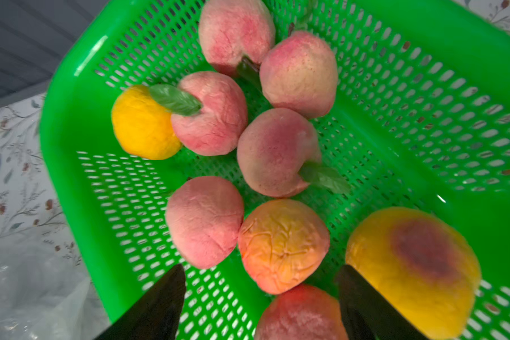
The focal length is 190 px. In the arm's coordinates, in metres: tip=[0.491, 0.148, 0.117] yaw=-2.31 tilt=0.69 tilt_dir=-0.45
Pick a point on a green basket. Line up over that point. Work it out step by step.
Green basket: pixel (441, 74)
Going straight down, the gripper lands at: (275, 259)
Offset right in the picture ≈ 0.105 m
Offset up in the picture ≈ 0.107 m
Picture right, in the arm's axes = (cos(yaw), sin(yaw)) = (cos(-2.31), sin(-2.31)) = (-0.674, -0.739)
Picture up, in the arm's axes = (-sin(yaw), cos(yaw)) = (0.739, -0.674)
Move = offset right · picture right + offset up · picture up = 0.105 · (-0.674, -0.739) + 0.107 · (0.739, -0.674) = (0.008, -0.150) m
Target = tip + move = (0.491, 0.148) + (0.008, -0.150) = (0.499, -0.002) m
Length of the move = √(0.008² + (-0.150)²) = 0.150 m
Lined up to begin with (within 0.02 m)? 0.150 ≥ 0.02, so no
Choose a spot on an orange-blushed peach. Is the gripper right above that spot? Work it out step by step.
Orange-blushed peach: pixel (282, 244)
Going straight down, the gripper lands at: (275, 259)
Offset right in the picture ≈ 0.005 m
Offset up in the picture ≈ 0.008 m
Picture right, in the arm's axes = (cos(yaw), sin(yaw)) = (cos(-2.31), sin(-2.31)) = (-0.674, -0.739)
Picture up, in the arm's axes = (-sin(yaw), cos(yaw)) = (0.739, -0.674)
Move = offset right · picture right + offset up · picture up = 0.005 · (-0.674, -0.739) + 0.008 · (0.739, -0.674) = (0.003, -0.009) m
Target = tip + move = (0.491, 0.148) + (0.003, -0.009) = (0.494, 0.139) m
Length of the move = √(0.003² + (-0.009)²) = 0.009 m
Lined up (within 0.02 m)? 0.009 < 0.02, so yes
